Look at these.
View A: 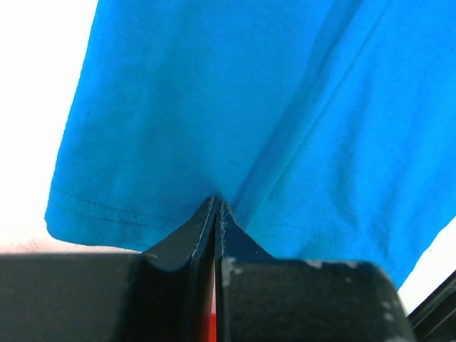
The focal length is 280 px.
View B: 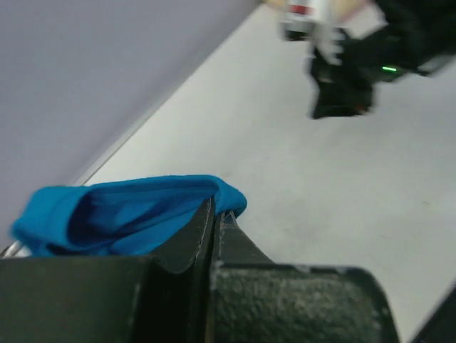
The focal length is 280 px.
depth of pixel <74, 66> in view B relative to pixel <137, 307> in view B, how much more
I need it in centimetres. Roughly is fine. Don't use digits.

forty-eight centimetres

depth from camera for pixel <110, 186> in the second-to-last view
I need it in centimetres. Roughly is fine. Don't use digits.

thirteen centimetres

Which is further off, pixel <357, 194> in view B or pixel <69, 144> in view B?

pixel <69, 144> in view B

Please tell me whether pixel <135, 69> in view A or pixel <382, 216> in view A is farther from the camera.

pixel <382, 216> in view A

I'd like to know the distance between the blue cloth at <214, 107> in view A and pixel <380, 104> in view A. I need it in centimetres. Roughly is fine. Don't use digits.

eight centimetres

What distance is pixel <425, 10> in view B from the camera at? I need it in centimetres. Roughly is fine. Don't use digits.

twenty-three centimetres

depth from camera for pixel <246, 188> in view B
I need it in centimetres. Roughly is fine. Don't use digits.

fifty-nine centimetres

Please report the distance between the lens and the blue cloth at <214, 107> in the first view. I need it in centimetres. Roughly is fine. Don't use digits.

twelve centimetres

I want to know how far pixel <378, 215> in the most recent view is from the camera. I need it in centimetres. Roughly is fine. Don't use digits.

fifty-two centimetres

